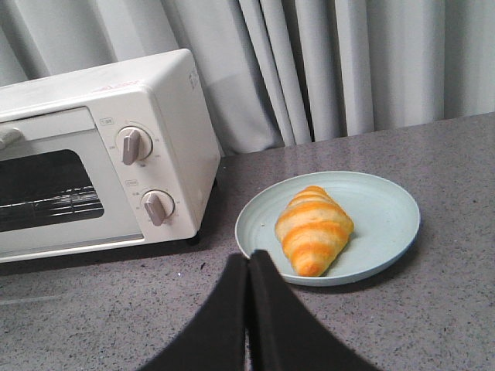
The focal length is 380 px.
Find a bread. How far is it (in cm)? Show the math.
Pixel: (314, 229)
Edge pixels: (287, 257), (338, 205)
Apparent span = √((338 - 287)² + (257 - 205)²) = 73 px
Actual span ≈ 7.6 cm
Distance = focal length × actual span / apparent span = 380 × 7.6 / 73 = 39.6 cm
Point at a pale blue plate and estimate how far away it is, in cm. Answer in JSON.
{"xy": [387, 209], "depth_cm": 43.9}
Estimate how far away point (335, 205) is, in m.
0.401
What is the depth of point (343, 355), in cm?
6.3
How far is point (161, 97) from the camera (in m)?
0.397
